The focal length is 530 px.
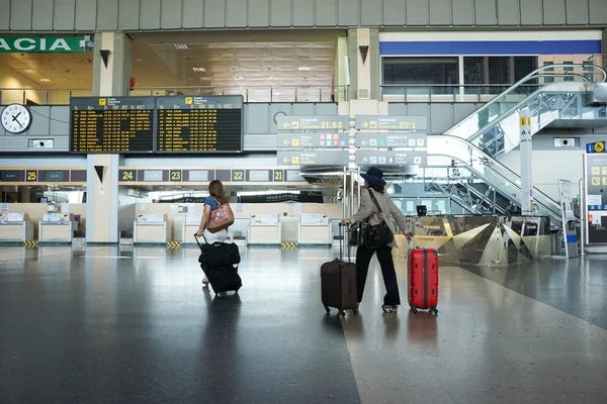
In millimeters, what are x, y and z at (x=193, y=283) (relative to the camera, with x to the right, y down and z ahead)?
(-1656, 1228, 7961)

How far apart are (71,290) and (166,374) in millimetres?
4290

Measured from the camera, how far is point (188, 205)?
20.2 metres

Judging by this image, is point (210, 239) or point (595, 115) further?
point (595, 115)

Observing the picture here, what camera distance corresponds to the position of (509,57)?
61.9 feet

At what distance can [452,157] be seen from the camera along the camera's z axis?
1669cm

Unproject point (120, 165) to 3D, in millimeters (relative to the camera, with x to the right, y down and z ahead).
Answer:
(-6558, -1326, 18953)

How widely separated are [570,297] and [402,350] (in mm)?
3714

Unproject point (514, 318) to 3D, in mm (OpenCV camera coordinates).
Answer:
(2058, 1140, 5148)

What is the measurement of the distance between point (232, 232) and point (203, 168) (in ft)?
8.28

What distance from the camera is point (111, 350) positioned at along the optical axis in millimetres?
3842

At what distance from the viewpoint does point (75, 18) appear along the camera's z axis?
19.0 m

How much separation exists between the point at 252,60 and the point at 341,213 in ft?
27.8

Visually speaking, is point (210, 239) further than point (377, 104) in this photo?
No

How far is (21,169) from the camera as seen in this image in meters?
19.2

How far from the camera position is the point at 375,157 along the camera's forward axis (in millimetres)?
13977

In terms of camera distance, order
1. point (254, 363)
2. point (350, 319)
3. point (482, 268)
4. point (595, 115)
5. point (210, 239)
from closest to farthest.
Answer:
1. point (254, 363)
2. point (350, 319)
3. point (210, 239)
4. point (482, 268)
5. point (595, 115)

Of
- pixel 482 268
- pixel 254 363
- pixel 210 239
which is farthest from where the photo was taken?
pixel 482 268

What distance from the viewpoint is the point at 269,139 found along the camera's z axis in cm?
1834

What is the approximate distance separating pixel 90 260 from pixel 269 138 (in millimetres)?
7989

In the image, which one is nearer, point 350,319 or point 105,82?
point 350,319

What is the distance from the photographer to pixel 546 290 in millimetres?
7246

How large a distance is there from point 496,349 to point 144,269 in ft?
24.9
